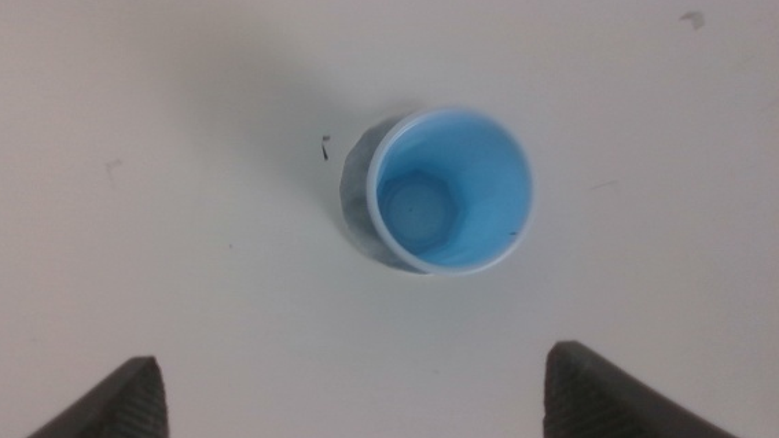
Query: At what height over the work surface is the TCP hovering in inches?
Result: 8
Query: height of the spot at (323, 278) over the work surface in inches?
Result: 0
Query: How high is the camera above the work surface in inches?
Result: 13
